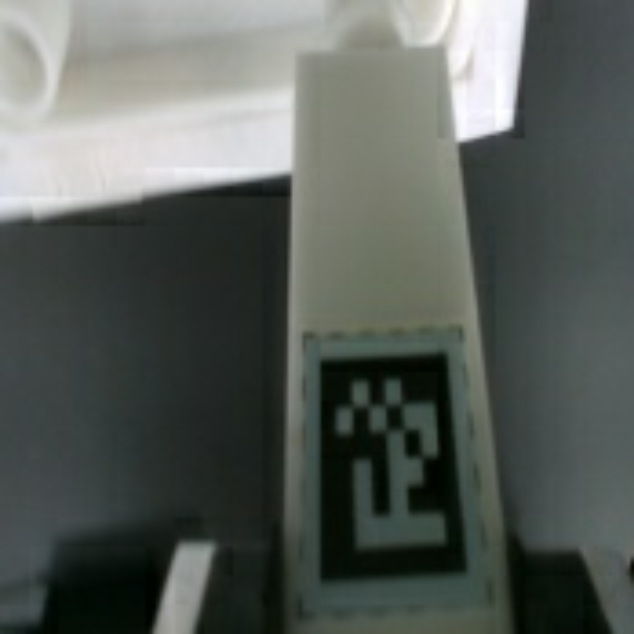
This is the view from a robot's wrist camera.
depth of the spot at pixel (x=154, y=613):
49.2 cm
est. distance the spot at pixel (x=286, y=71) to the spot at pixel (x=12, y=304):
19.9 cm
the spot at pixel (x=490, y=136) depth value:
29.9 cm
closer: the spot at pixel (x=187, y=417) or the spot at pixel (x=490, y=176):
The spot at pixel (x=490, y=176)
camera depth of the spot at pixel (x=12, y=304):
35.0 cm
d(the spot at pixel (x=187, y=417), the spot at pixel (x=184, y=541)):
10.2 cm
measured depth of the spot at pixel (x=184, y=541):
48.3 cm
